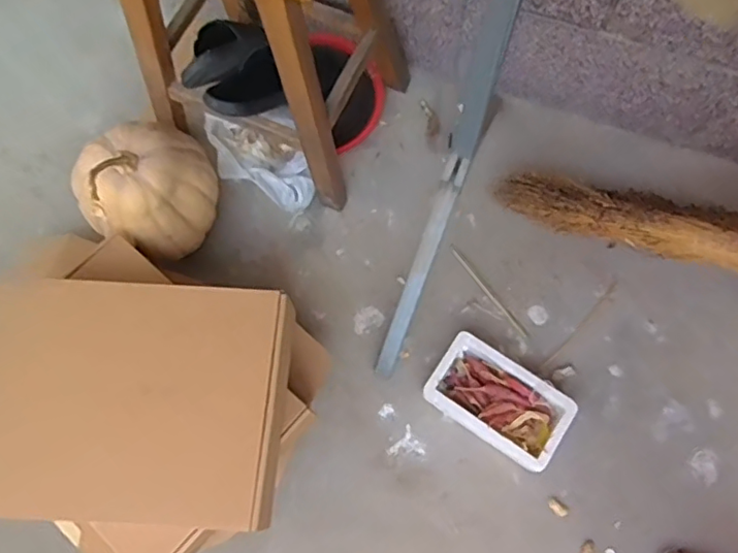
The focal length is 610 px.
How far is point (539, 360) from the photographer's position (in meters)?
0.914

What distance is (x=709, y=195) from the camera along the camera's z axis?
1.033m

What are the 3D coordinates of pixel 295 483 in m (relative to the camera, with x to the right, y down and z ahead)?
(-0.101, 0.287, 0.847)

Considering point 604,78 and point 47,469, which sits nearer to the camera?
point 47,469

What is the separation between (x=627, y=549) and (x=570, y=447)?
0.152 metres

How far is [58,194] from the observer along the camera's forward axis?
100.5 centimetres

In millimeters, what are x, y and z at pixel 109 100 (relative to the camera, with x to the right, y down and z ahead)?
(-439, -299, 1057)

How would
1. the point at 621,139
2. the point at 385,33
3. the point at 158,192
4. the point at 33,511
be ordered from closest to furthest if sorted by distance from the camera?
1. the point at 33,511
2. the point at 158,192
3. the point at 385,33
4. the point at 621,139

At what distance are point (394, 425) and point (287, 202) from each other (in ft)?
1.251

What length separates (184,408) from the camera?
67.8 centimetres

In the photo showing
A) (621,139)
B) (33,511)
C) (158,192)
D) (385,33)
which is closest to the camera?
(33,511)

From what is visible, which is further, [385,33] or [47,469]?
[385,33]

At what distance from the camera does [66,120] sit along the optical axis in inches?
41.69

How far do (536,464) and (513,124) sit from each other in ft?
2.172

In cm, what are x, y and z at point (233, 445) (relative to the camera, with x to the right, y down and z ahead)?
(-14.4, 18.0, 65.6)

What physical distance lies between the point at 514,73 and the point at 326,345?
1.771ft

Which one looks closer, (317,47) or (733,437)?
(733,437)

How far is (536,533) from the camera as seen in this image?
32.47 inches

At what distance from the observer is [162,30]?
810 mm

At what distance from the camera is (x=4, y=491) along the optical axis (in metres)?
0.634

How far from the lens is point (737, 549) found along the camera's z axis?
0.809 metres

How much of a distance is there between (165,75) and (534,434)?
2.363 ft

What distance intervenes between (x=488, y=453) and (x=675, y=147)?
61.4cm
